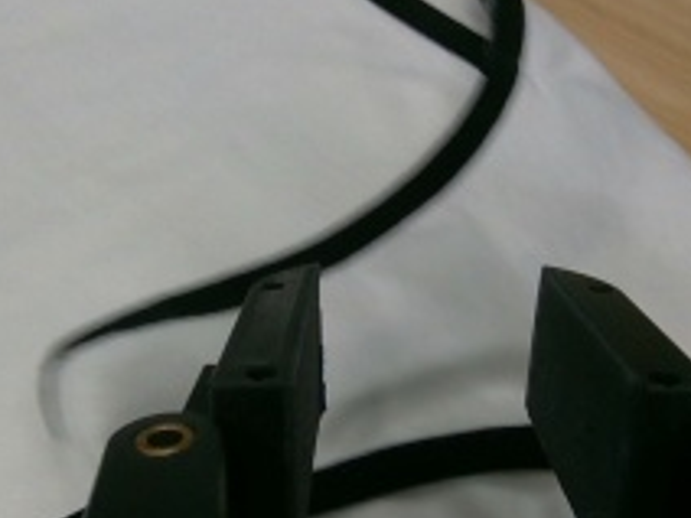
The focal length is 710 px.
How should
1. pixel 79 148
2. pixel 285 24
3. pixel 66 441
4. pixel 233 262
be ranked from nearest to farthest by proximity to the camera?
pixel 66 441, pixel 233 262, pixel 79 148, pixel 285 24

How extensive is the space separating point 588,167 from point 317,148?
0.226 feet

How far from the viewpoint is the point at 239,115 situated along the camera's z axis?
192 mm

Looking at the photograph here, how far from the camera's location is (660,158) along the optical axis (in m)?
0.181

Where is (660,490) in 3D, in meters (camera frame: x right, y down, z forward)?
(0.033, 0.024, 0.072)

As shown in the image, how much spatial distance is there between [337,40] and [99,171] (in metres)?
0.076

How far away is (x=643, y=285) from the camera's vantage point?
0.160 metres

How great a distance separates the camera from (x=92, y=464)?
14.0 centimetres

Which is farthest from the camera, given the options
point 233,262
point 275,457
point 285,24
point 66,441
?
point 285,24

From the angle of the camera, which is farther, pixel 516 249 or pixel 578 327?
pixel 516 249

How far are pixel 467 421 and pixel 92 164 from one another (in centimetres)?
11.5

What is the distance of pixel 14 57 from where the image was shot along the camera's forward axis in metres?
0.210

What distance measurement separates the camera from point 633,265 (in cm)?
16.3

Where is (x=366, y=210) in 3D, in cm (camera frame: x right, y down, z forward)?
(0.5, -1.2, 17.2)

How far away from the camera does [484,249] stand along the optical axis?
16.7 cm

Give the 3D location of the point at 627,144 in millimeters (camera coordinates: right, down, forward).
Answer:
(73, -29, 184)

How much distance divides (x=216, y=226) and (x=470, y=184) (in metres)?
0.063

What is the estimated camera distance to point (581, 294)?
92 mm

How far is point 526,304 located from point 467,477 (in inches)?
1.71

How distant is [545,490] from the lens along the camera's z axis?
0.436 feet

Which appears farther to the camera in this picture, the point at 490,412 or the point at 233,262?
the point at 233,262

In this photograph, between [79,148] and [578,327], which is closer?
[578,327]

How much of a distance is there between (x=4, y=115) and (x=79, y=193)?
39 mm
